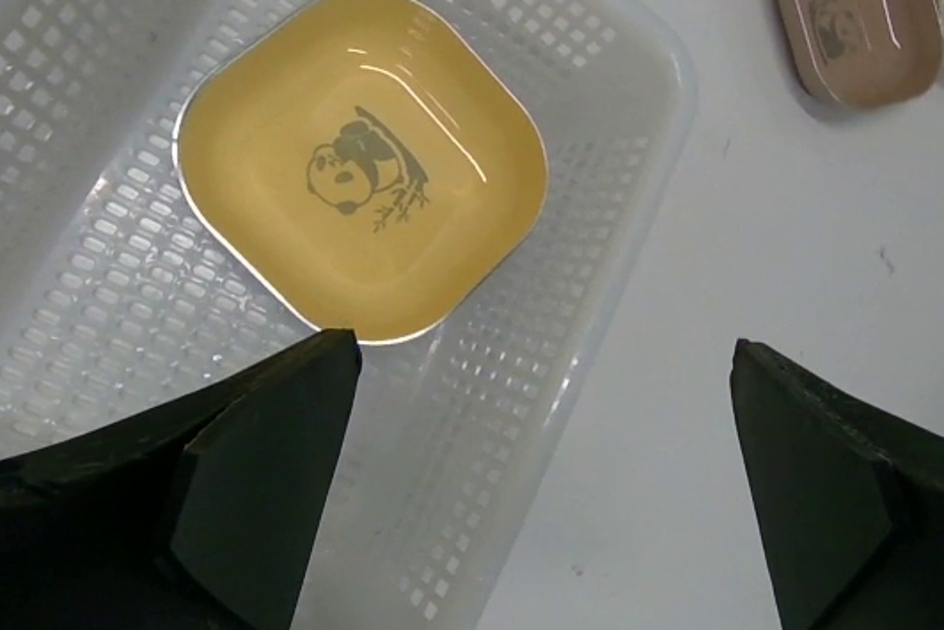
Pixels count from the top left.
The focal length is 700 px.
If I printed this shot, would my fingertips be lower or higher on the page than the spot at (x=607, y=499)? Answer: The fingertips are higher in the shot.
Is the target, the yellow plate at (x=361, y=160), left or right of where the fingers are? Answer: Left, no doubt.
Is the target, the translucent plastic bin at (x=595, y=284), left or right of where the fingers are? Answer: Right, no doubt.
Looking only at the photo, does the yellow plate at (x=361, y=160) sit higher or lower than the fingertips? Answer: In the photo, the yellow plate at (x=361, y=160) appears higher than the fingertips.
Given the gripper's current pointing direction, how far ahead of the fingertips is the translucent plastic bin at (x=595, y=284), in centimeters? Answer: Something like 12.0 centimeters.
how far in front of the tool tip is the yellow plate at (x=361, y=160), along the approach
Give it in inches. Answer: 6.6 inches or so.
